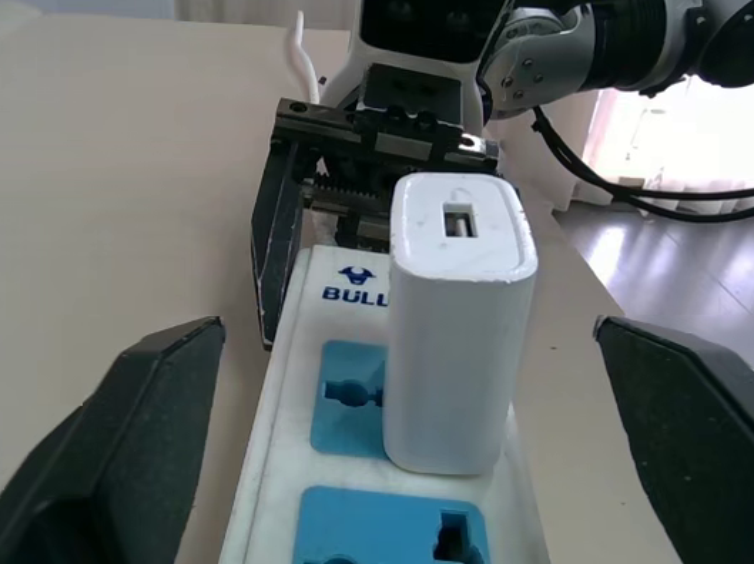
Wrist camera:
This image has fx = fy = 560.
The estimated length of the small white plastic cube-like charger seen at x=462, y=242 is 0.058 m.
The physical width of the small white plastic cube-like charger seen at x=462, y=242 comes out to 0.022 m.
